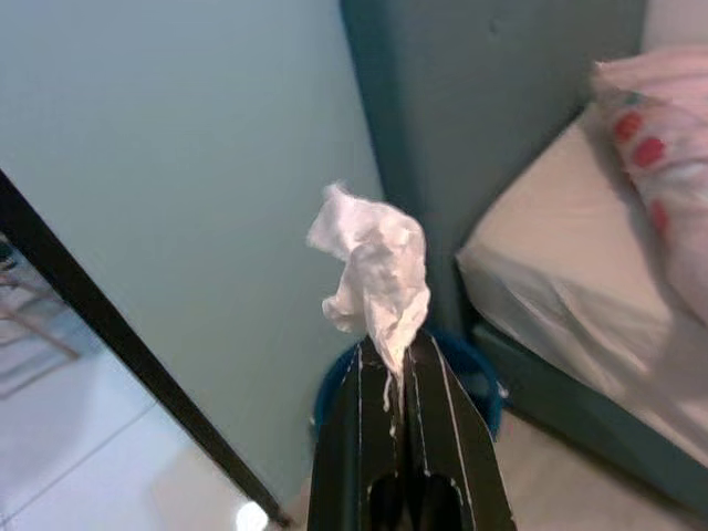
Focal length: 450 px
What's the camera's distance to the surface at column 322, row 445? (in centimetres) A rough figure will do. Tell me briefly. 7 cm from the camera.
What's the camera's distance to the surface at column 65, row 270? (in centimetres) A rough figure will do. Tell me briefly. 45 cm from the camera.
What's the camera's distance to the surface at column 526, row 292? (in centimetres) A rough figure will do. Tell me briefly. 68 cm from the camera.
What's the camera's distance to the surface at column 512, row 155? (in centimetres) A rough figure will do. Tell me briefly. 82 cm from the camera.
